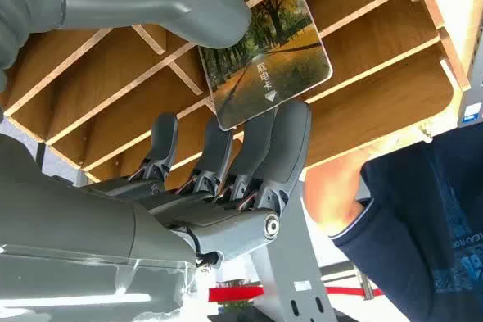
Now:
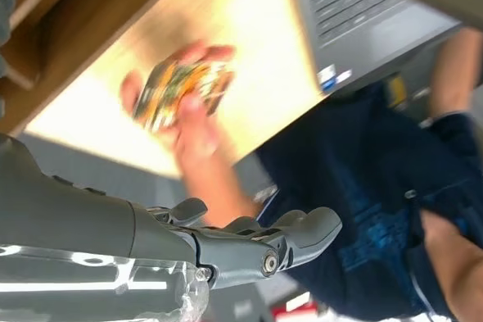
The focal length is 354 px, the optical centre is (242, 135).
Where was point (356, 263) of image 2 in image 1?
[448, 288]
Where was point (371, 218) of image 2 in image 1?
[469, 247]
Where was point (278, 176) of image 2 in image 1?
[377, 181]
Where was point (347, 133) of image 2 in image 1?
[460, 154]
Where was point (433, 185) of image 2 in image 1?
out of view
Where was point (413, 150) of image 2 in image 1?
out of view
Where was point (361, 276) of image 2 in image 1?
[447, 302]
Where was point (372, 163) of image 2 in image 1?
out of view
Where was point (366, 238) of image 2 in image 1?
[461, 266]
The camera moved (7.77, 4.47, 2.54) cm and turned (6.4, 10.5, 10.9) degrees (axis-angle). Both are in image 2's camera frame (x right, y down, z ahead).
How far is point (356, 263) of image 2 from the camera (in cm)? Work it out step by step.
In image 1: (448, 288)
Lens distortion: small
Corrected for the turn = (448, 288) rotated by (-6.4, -10.5, -10.9) degrees = (403, 286)
Parallax in x = 403 - 356 = 47 px
Pixels from centre = 403 - 242 = 161 px
Depth = (focal length * move right - pixels from centre * move ahead) / parallax = (354 * 7.77 - 161 * 2.54) / 47 = (2750.58 - 408.94) / 47 = 2341.64 / 47 = 49.8 cm
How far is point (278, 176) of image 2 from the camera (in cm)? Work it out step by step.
In image 1: (377, 181)
Lens distortion: small
Corrected for the turn = (377, 181) rotated by (-6.4, -10.5, -10.9) degrees = (318, 199)
Parallax in x = 318 - 278 = 40 px
Pixels from centre = 318 - 242 = 76 px
Depth = (focal length * move right - pixels from centre * move ahead) / parallax = (354 * 7.77 - 76 * 2.54) / 40 = (2750.58 - 193.04) / 40 = 2557.54 / 40 = 63.9 cm
